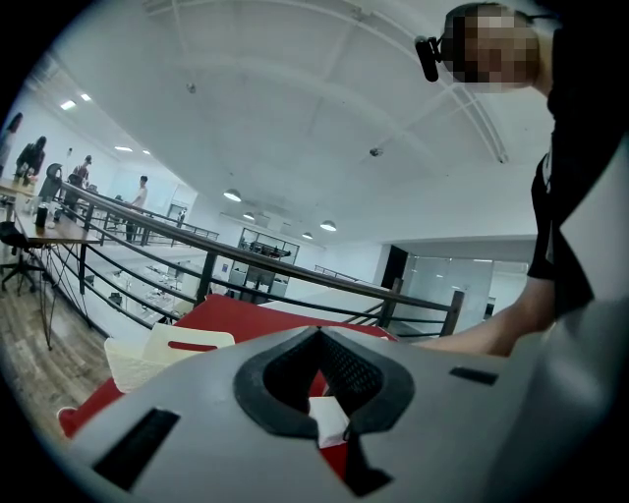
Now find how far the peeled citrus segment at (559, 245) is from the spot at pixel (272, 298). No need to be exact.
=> Not in this picture.
Tell me the distance between the camera and the spot at pixel (420, 153). No need to be exact.
=> 2.1 meters.
Give the pixel coordinates of the red table.
=> (236, 314)
Which of the spot at pixel (316, 131) and the spot at pixel (378, 188) is at the front, depth-wise?
=> The spot at pixel (316, 131).
